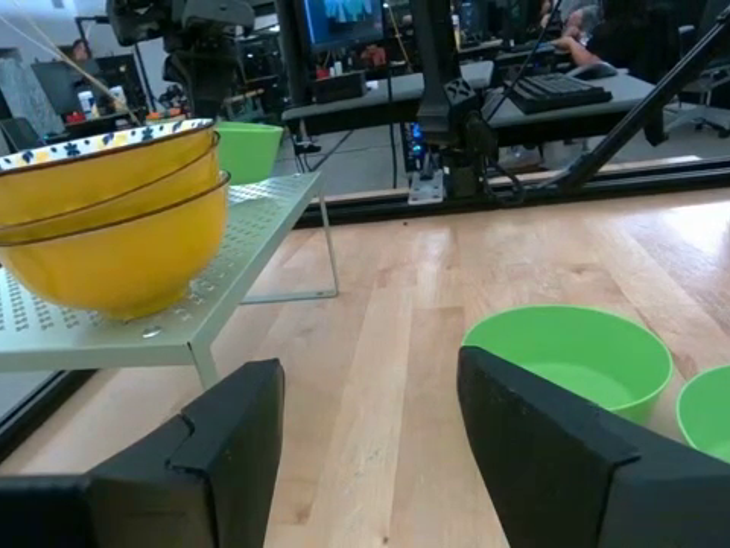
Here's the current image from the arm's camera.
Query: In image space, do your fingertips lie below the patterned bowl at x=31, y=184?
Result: yes
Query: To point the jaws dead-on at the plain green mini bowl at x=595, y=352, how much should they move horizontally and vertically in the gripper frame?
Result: right: 18.0 centimetres, down: 10.9 centimetres
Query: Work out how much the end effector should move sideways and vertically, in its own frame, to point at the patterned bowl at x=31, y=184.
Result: left: 11.8 centimetres, up: 2.6 centimetres
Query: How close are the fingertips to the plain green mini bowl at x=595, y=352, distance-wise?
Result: roughly 29.5 centimetres
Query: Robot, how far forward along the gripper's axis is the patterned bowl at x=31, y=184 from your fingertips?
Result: roughly 8.6 centimetres
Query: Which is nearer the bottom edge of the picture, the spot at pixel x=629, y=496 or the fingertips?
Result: the spot at pixel x=629, y=496
